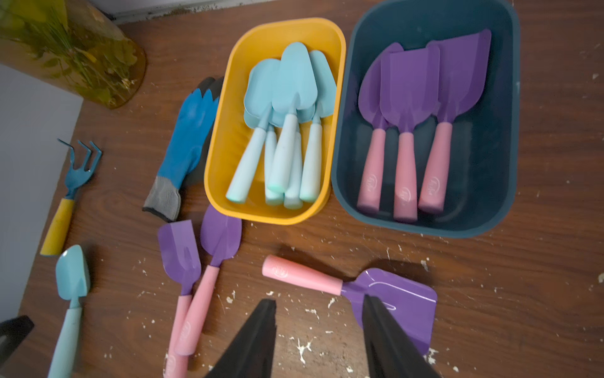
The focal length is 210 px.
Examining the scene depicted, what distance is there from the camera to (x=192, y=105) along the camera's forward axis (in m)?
0.358

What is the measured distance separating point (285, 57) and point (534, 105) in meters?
0.314

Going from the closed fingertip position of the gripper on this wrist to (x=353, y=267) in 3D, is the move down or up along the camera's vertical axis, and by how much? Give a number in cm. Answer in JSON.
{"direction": "down", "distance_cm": 4.1}

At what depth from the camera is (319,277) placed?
0.260 meters

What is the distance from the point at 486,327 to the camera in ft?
0.739

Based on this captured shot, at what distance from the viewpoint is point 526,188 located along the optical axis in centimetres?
23.8

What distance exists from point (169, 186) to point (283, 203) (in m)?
0.212

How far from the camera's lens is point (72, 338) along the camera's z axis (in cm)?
35.9

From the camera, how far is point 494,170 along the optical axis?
215mm

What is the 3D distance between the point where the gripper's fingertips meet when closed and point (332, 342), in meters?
0.207

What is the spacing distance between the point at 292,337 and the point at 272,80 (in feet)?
1.074

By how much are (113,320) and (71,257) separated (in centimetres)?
13.8

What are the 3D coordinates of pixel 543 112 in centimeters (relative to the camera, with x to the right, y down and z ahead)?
(27.1, -8.5, 24.7)

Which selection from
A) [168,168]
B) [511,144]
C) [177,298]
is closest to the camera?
[511,144]

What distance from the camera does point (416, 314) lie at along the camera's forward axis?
23.0 cm

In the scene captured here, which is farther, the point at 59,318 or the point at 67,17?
the point at 59,318

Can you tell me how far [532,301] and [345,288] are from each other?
19.1cm

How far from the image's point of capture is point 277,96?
30.1 centimetres

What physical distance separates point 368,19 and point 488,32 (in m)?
0.133

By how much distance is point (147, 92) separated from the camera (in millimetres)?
450

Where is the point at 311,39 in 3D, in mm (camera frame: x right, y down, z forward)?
(-1, -191, 287)

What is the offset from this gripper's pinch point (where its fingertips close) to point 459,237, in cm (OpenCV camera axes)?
(12.8, -1.2, 9.0)

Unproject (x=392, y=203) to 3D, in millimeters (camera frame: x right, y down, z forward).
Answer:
(100, 16, 263)

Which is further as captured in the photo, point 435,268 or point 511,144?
point 435,268

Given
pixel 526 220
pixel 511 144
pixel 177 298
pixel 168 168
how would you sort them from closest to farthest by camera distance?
1. pixel 511 144
2. pixel 526 220
3. pixel 177 298
4. pixel 168 168

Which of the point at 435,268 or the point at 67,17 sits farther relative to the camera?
the point at 67,17

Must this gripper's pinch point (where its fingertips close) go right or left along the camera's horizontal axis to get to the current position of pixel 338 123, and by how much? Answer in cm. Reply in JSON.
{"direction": "right", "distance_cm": 2.9}
